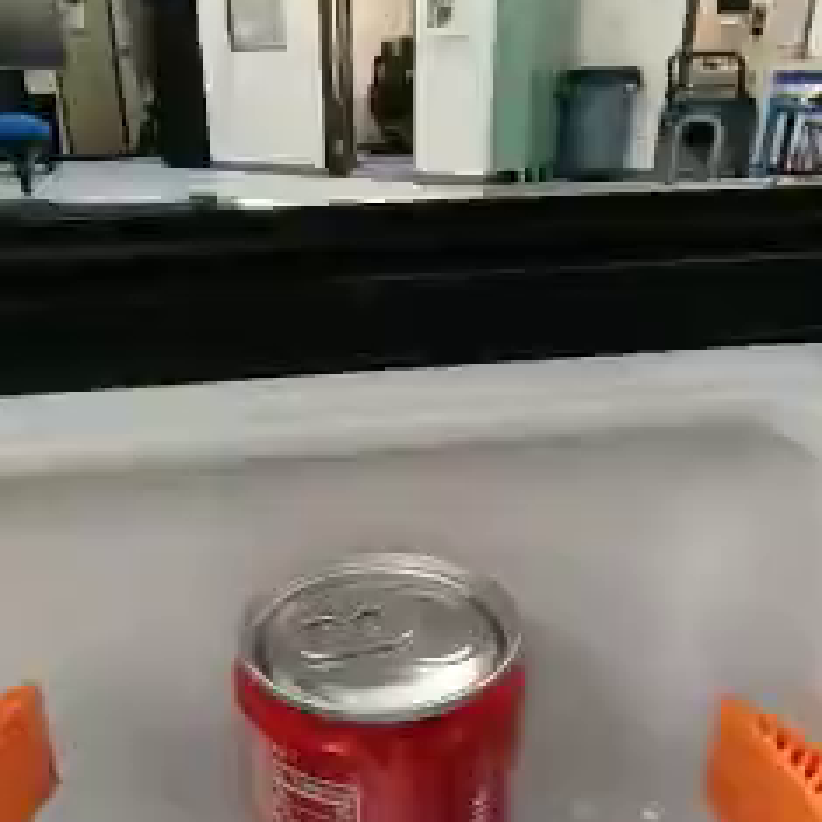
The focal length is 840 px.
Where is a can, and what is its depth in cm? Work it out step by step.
Pixel: (376, 680)
Edges: (252, 801), (509, 769)
Size in the image = sqrt((509 - 252)^2 + (801 - 769)^2) = 259 px
Physical size ≈ 4.9 cm
Distance = focal length * physical size / size in the image = 840 * 4.9 / 259 = 15.9 cm
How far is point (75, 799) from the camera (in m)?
0.20
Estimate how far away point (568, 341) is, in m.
0.17
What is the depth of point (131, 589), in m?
0.18
